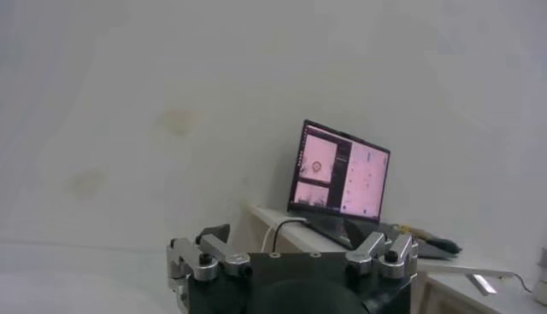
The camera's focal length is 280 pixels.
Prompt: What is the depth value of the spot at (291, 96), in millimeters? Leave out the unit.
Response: 821

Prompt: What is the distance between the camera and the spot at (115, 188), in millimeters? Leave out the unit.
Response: 640

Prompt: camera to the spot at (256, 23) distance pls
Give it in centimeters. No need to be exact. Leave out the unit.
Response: 75

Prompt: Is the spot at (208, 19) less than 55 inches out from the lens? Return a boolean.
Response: true

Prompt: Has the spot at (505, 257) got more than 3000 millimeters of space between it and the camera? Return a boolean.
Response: false

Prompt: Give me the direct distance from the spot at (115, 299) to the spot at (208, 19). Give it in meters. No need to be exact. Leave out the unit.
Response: 0.64

